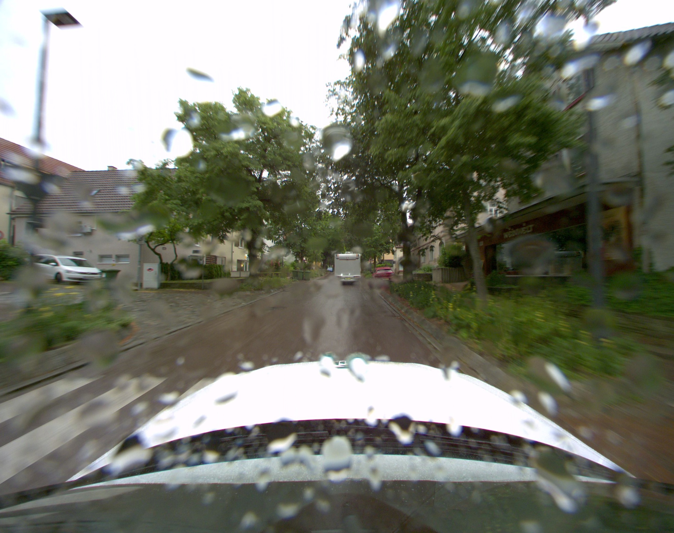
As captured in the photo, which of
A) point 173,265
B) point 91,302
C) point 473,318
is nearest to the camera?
point 473,318

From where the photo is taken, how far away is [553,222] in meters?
10.4

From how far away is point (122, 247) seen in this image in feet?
59.7

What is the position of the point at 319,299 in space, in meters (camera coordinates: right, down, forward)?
(-1.08, 1.61, 12.01)

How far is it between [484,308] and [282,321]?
5193 millimetres

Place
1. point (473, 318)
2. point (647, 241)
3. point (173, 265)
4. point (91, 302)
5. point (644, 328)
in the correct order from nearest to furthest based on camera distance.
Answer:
point (473, 318), point (644, 328), point (91, 302), point (647, 241), point (173, 265)

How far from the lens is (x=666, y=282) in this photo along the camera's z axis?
6603 millimetres

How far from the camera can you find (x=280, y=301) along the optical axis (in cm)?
1166

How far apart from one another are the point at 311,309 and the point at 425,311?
13.5 ft

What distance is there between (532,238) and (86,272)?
89.1ft

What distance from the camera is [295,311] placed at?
349 inches

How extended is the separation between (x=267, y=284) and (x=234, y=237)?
17264 millimetres

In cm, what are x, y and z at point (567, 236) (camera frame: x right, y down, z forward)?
(1334, -167, 1493)

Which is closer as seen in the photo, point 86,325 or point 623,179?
point 86,325

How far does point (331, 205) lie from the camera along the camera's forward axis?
396 inches

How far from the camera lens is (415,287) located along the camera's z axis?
9.68 meters

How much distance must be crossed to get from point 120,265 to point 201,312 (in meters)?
14.6

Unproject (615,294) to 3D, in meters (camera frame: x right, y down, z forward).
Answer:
(6.79, 0.72, 6.26)

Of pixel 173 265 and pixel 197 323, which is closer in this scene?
pixel 197 323

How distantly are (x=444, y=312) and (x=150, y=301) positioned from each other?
11.9 m

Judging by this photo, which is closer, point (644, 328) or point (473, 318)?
point (473, 318)

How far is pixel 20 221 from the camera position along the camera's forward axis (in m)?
18.9

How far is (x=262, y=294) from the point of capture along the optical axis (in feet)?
45.9
